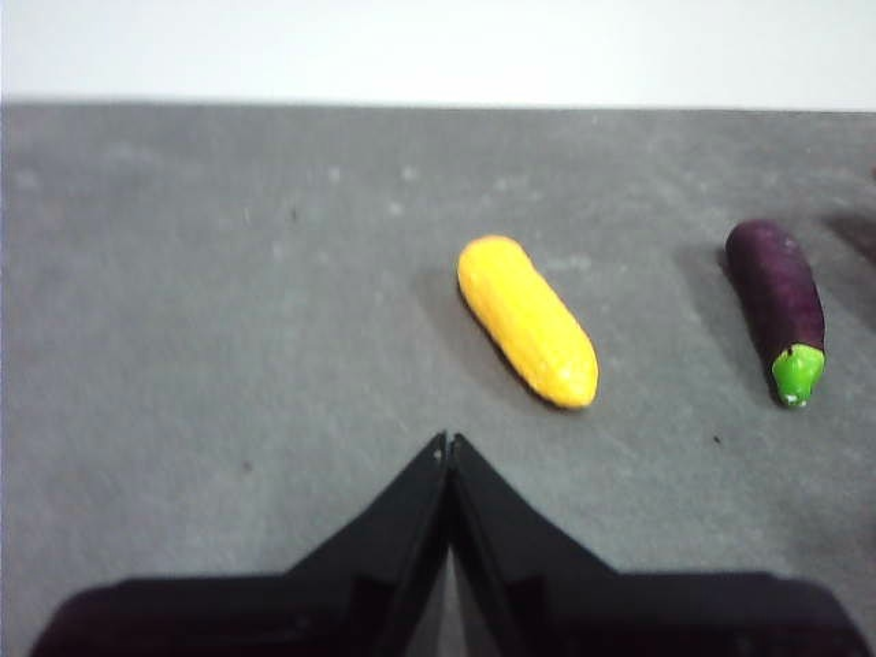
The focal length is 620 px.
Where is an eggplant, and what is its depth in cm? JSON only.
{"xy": [779, 310], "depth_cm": 35.0}
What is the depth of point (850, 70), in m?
0.73
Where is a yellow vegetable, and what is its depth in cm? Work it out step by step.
Pixel: (527, 319)
Edges: (498, 347), (561, 299)
Span in pixels = sqrt((561 - 498)^2 + (347 - 299)^2) = 79 px
Physical span ≈ 4.3 cm
Depth = focal length * physical span / span in pixels = 620 * 4.3 / 79 = 33.7 cm
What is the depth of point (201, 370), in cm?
31.8
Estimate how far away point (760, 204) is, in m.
0.53
